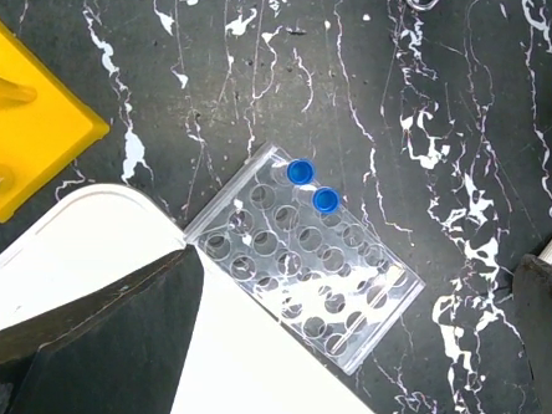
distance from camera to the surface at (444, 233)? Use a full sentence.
The distance from the camera to the surface at (444, 233) is 36.7 cm.

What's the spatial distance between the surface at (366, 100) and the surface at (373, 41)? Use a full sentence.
The surface at (366, 100) and the surface at (373, 41) sit about 3.8 cm from each other.

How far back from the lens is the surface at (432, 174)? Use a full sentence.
The distance between the camera and the surface at (432, 174) comes out to 36.1 cm.

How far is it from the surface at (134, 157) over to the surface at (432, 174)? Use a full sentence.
Measured point to point, the surface at (134, 157) and the surface at (432, 174) are 19.2 cm apart.

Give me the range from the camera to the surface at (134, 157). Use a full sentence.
Seen from the camera, the surface at (134, 157) lies at a depth of 33.4 cm.

